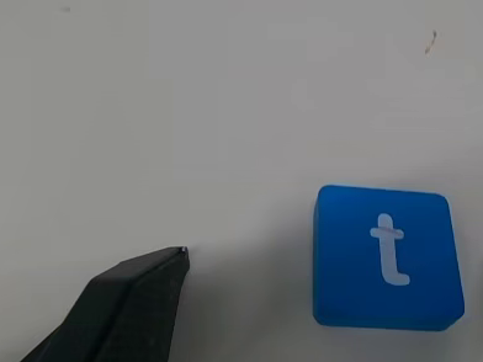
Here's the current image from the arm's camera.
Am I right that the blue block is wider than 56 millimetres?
no
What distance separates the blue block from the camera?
108 millimetres
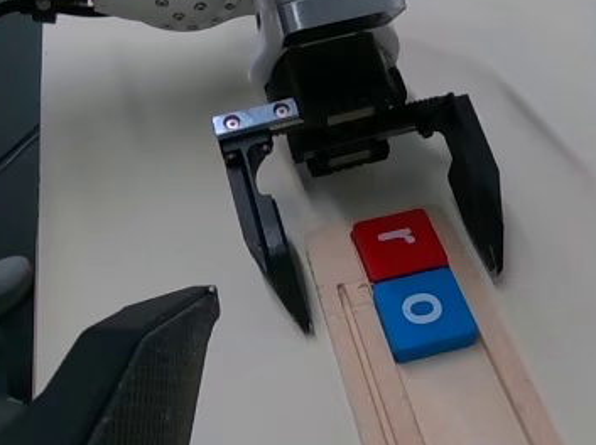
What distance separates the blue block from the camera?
245 millimetres
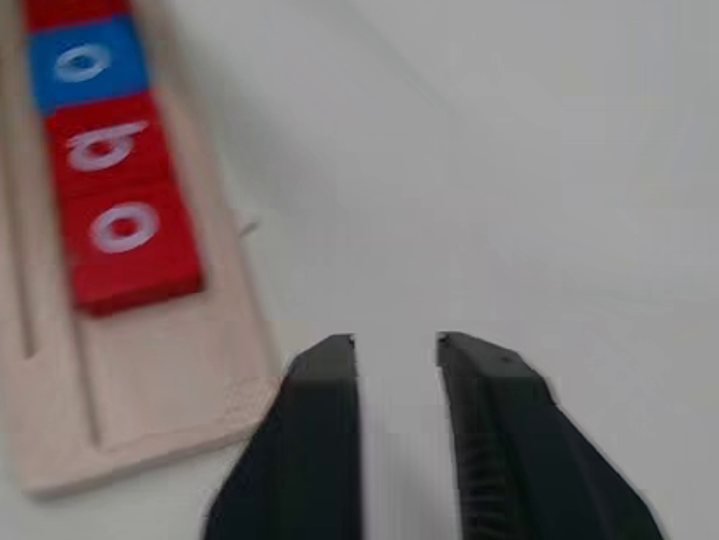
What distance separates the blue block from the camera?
195 millimetres
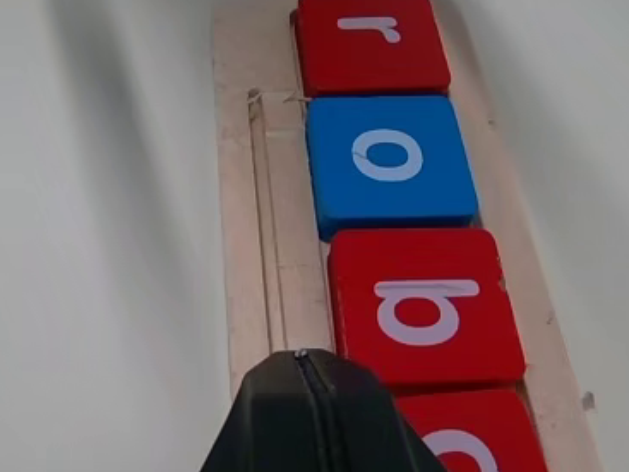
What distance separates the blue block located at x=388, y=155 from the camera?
136 millimetres
